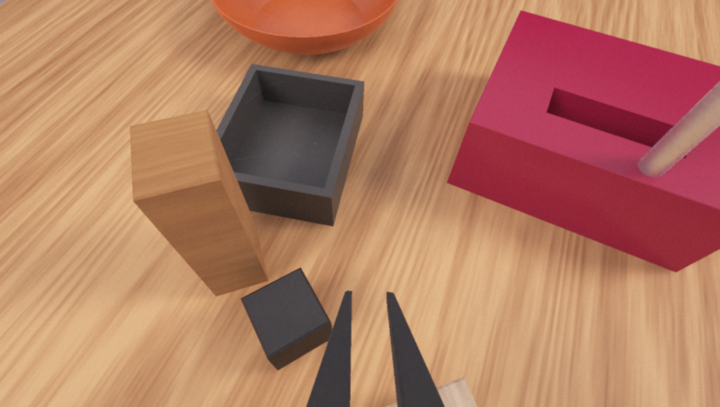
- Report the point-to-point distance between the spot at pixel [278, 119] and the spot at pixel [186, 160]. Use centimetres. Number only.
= 16.5
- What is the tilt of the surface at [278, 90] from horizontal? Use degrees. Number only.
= 90
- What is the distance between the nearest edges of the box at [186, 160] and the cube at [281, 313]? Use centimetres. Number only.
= 1.6
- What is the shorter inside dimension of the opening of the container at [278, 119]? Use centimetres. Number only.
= 7.8
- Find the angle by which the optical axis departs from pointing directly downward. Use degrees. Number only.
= 32
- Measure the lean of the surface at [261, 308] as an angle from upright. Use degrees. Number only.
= 90
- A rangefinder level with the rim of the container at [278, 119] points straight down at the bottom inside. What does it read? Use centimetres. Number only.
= 3.1
